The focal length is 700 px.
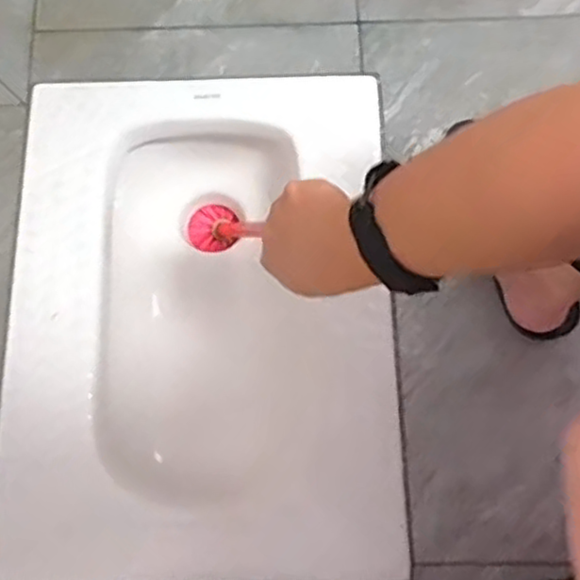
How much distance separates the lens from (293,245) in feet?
1.719

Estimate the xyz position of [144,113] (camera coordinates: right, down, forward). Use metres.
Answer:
(-0.174, -0.212, 0.812)

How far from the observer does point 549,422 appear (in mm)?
762

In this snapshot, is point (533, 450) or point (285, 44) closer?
point (533, 450)

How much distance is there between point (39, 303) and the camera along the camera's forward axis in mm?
757

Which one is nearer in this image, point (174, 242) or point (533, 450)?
point (533, 450)

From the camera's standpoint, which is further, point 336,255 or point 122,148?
point 122,148

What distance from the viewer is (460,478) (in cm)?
73.0

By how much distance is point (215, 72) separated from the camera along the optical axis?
32.45 inches

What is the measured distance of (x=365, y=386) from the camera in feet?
2.566

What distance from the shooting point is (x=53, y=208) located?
2.591 ft

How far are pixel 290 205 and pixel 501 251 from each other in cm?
21.1

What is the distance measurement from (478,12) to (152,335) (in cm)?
56.4

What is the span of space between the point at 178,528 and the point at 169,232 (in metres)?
0.360

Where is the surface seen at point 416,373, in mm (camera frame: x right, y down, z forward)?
(132, 85, 761)

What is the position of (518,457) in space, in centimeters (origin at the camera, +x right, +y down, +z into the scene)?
(23.0, 16.6, 75.0)

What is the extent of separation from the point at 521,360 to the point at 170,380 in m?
0.391

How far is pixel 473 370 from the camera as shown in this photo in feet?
2.546

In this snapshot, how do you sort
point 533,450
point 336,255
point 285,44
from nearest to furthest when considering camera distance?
point 336,255, point 533,450, point 285,44

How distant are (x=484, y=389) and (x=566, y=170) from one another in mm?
514

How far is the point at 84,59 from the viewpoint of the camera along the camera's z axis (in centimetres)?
82.2

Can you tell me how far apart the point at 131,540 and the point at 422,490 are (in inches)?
11.52

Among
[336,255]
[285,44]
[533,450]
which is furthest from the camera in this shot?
[285,44]
